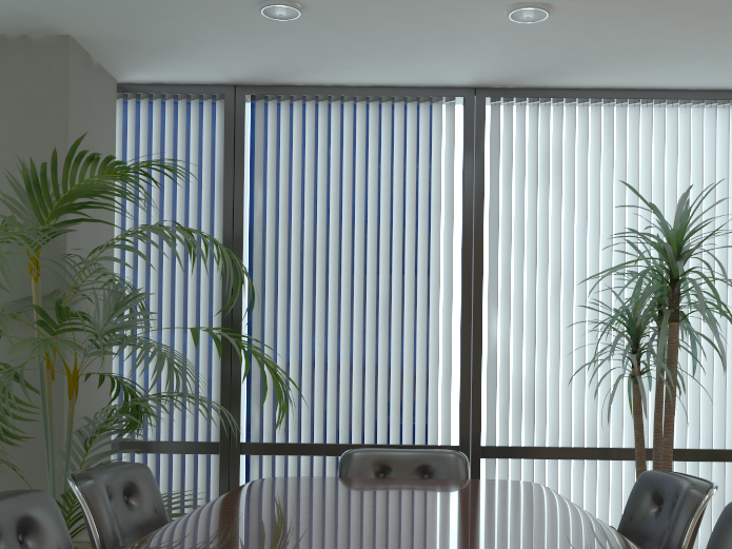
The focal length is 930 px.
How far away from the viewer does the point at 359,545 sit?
260cm

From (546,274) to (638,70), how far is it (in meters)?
1.34

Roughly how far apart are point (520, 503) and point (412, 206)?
9.46 feet

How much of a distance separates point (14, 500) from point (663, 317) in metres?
3.71

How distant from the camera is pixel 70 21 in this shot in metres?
5.06

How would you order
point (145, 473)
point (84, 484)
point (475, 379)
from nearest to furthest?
point (84, 484) → point (145, 473) → point (475, 379)

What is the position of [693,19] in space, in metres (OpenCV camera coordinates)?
(1.65, -1.28, 4.76)

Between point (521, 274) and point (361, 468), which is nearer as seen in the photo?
point (361, 468)

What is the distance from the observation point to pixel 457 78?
5.81 meters

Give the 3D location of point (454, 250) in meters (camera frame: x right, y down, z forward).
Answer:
(0.57, -0.15, 6.03)

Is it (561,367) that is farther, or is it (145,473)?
(561,367)

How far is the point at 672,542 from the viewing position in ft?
10.4

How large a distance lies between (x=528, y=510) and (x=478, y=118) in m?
3.24

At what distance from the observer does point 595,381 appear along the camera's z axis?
5.84 metres

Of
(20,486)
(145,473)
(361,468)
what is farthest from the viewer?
(20,486)

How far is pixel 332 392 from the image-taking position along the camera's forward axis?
5928 millimetres

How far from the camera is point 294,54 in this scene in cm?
546

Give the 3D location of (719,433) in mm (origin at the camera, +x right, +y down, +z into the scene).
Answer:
(2260, 1011, 5773)

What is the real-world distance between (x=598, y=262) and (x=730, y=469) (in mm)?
1567

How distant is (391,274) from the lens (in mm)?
6037

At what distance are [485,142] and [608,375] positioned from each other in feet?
5.48

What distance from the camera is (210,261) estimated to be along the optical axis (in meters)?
6.11

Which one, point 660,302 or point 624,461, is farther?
point 624,461
